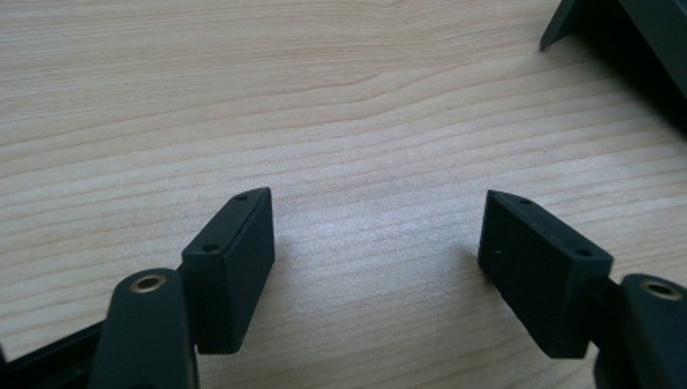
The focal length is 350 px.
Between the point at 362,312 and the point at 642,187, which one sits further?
the point at 642,187

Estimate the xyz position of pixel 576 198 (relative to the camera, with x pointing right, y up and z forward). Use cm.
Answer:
(8.1, -0.1, 12.2)

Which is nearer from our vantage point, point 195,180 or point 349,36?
point 195,180

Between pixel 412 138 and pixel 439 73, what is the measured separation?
3.8 centimetres

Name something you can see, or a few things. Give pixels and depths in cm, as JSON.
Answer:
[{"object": "basket", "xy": [616, 39], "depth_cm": 16.2}]

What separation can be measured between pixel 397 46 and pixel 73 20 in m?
0.152

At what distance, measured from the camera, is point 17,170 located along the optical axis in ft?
0.407

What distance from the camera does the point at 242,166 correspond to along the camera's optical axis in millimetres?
127

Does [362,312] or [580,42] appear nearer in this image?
[362,312]

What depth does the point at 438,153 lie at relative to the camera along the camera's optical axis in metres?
0.130

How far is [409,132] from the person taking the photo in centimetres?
13.5

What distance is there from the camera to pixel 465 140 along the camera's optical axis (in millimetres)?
133

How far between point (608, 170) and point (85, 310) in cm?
17.9

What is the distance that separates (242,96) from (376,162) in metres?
0.062

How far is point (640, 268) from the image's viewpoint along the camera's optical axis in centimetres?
11.0

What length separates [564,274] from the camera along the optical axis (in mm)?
62

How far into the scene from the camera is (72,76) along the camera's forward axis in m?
0.147

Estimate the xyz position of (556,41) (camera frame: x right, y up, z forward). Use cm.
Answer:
(9.8, 7.1, 16.1)
